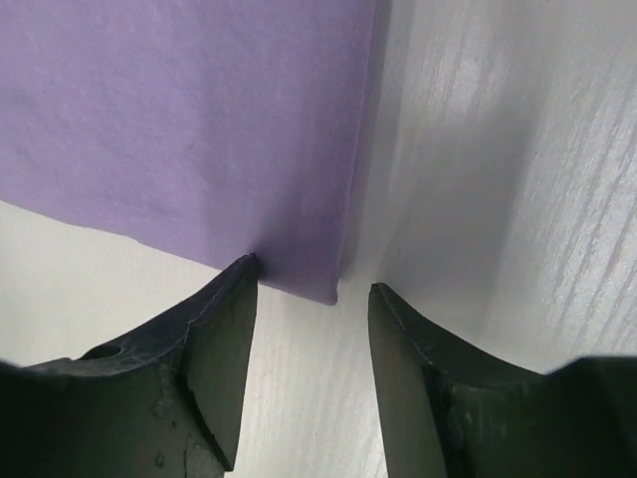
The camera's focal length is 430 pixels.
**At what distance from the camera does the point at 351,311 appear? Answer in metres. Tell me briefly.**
The camera is separated from the point at 351,311 by 0.160 m.

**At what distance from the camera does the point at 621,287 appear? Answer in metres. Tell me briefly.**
The camera is separated from the point at 621,287 by 0.121 m.

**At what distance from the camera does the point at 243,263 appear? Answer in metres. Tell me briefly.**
The camera is separated from the point at 243,263 by 0.150 m.

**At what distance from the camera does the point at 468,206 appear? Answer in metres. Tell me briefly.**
The camera is separated from the point at 468,206 by 0.130 m.

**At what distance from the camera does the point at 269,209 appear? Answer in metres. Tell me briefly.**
The camera is separated from the point at 269,209 by 0.149 m.

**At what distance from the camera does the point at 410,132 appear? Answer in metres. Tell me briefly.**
The camera is separated from the point at 410,132 by 0.129 m.

